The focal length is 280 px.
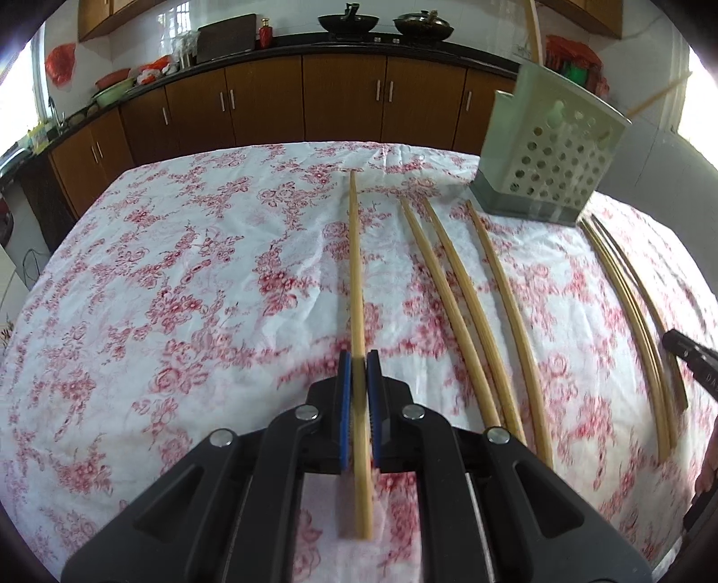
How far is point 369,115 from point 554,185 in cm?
119.4

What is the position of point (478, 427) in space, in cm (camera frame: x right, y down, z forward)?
(5.7, 6.4, 11.0)

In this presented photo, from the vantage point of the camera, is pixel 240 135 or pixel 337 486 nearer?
pixel 337 486

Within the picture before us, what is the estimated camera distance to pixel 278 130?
115.9 cm

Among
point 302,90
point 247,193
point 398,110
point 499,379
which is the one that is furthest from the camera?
point 398,110

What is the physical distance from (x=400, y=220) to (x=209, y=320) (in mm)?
151

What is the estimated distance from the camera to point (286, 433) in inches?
2.55

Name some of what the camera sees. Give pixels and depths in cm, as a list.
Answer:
- bamboo chopstick (357, 278): 16.0 cm
- flowered tablecloth (180, 292): 15.2 cm
- holder (552, 157): 16.8 cm

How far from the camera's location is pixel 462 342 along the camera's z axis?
0.137 m

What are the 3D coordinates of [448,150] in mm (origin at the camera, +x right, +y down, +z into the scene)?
(473, -743, 1242)

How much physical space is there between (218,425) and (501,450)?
0.115 m

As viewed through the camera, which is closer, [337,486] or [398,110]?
[337,486]

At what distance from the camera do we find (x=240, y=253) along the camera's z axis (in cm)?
17.4

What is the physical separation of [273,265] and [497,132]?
21.1 centimetres

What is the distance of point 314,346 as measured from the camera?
5.32 inches

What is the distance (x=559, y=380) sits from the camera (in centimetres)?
12.3

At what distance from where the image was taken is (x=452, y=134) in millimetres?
1171

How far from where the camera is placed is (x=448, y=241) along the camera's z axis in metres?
0.186
